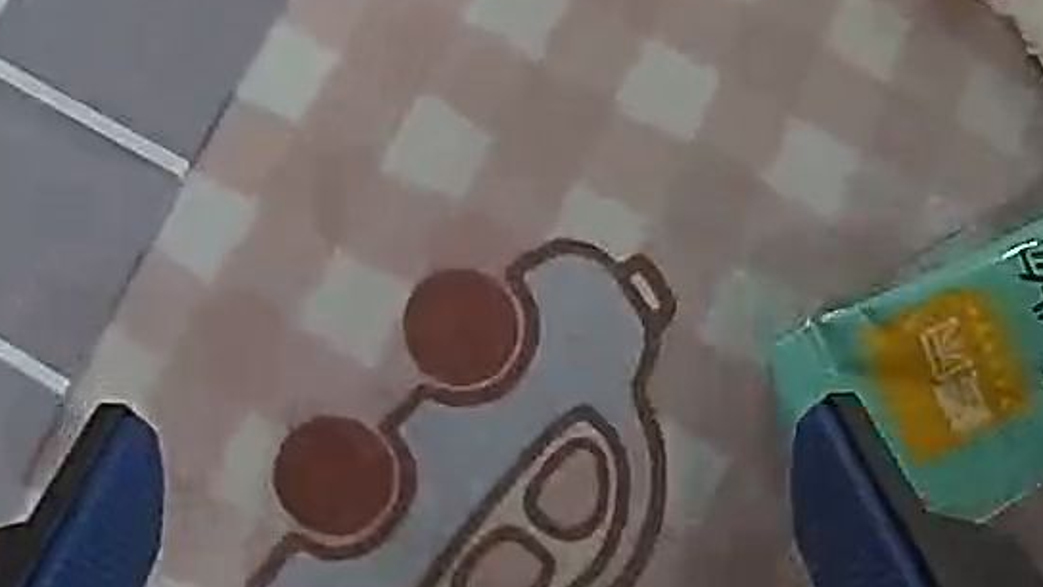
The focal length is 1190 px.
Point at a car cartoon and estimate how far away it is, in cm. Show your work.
Position in the image: (472, 470)
Endpoints: (305, 425), (660, 507)
Size in the image = √((660 - 305)² + (507 - 425)²) = 364 px
Physical size ≈ 4.6 cm
Depth = focal length × physical size / size in the image = 1190 × 4.6 / 364 = 15.0 cm
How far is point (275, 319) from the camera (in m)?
0.145
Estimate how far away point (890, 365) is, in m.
0.130
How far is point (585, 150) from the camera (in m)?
0.156
